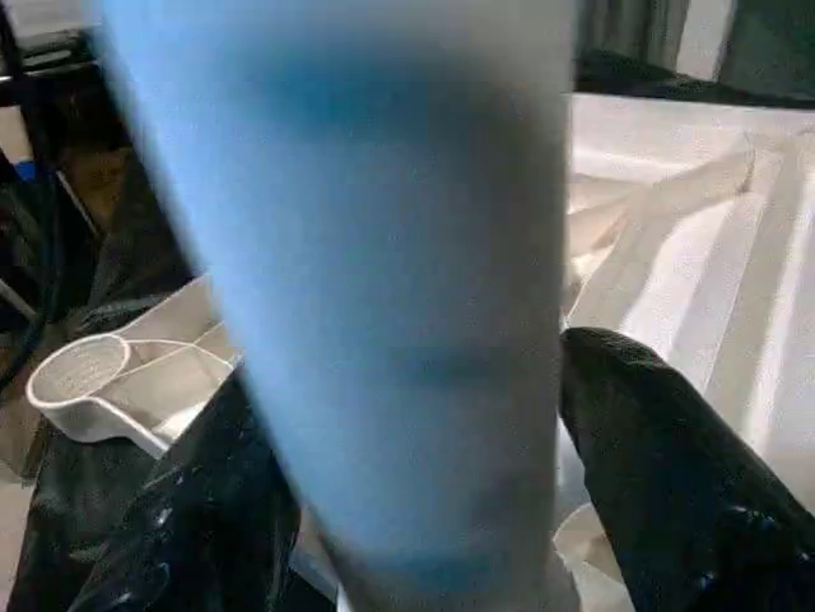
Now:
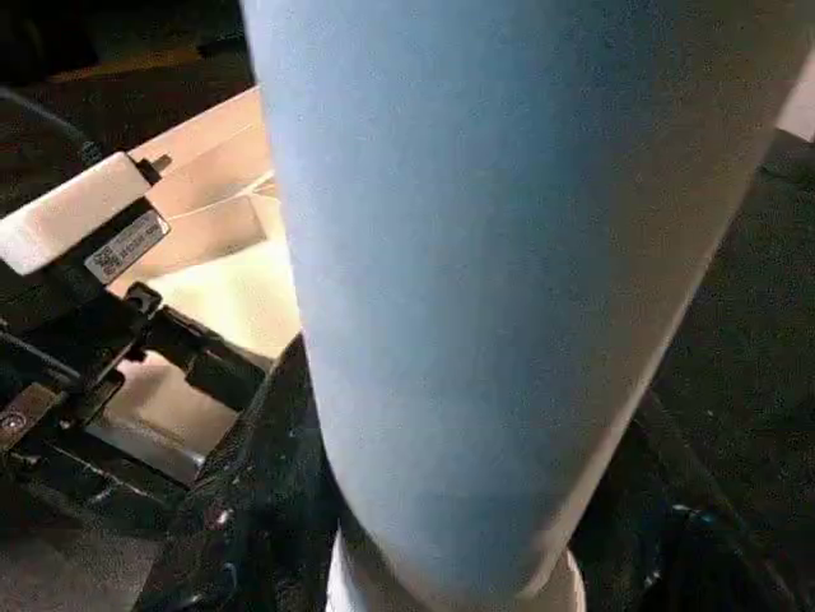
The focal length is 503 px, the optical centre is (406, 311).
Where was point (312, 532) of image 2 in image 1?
on the gripper
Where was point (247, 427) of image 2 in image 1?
on the gripper
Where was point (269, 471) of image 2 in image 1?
on the gripper
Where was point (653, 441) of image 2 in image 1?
on the gripper
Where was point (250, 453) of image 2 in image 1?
on the gripper
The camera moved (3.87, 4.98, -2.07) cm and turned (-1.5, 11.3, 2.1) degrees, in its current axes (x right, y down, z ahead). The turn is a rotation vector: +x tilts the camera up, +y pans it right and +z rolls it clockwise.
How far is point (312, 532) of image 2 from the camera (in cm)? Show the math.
Same point in image 1: it moves with the camera, so can't triangulate
Depth: about 6.8 cm
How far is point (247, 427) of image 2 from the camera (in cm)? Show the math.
Same point in image 1: it moves with the camera, so can't triangulate
Depth: about 7.0 cm
